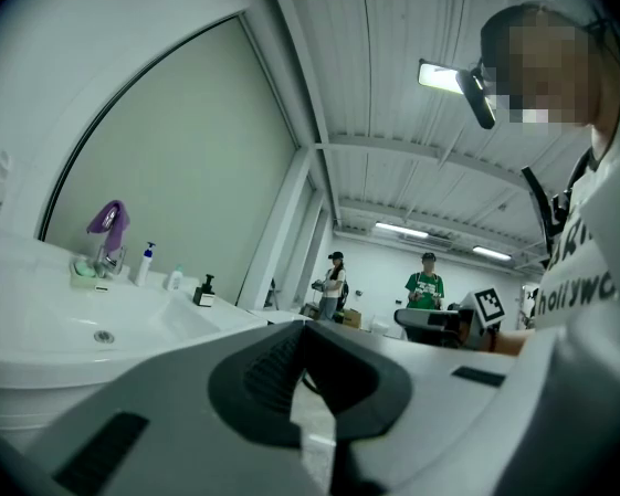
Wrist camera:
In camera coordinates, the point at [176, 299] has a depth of 55cm.
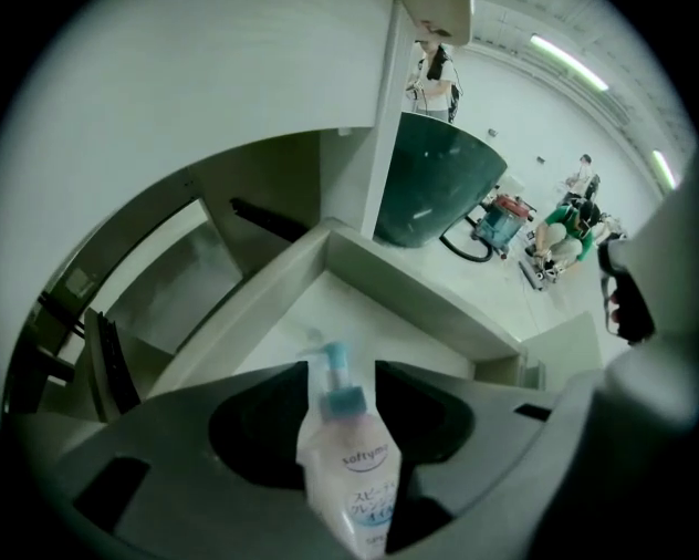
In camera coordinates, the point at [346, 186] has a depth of 13cm.
